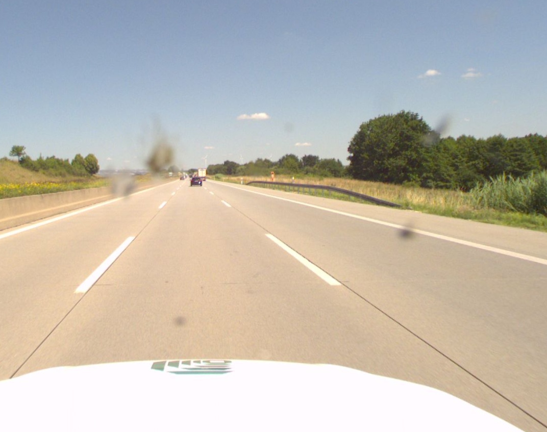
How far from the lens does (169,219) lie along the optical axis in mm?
17178

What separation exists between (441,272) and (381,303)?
7.30 ft

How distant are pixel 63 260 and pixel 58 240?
119 inches

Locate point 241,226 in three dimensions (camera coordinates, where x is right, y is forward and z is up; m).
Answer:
(-1.07, 14.73, -0.28)

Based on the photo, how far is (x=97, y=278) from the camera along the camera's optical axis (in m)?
7.11

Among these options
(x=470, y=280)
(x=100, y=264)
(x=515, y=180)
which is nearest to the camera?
(x=470, y=280)

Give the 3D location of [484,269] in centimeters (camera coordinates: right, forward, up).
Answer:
(310, 839, -76)

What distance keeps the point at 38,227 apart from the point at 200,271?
882 cm

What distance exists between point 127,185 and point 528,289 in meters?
40.5

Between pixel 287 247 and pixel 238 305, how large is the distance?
5.19 metres

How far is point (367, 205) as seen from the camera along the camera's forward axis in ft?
79.4

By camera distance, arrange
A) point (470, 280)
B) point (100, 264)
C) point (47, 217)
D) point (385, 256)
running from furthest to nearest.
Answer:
point (47, 217), point (385, 256), point (100, 264), point (470, 280)

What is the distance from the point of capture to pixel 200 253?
9538 millimetres

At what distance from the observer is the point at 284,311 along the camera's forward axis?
5623 mm

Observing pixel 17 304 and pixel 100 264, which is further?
pixel 100 264

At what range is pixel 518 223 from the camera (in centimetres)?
1590

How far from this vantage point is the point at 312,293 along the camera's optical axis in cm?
652

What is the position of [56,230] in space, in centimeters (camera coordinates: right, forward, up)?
(-627, 1343, -44)

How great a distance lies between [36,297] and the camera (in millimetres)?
6009

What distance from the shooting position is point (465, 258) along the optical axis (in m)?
9.31

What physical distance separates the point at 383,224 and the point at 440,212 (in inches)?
224

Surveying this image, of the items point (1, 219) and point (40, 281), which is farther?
point (1, 219)

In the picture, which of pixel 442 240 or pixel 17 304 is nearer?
pixel 17 304
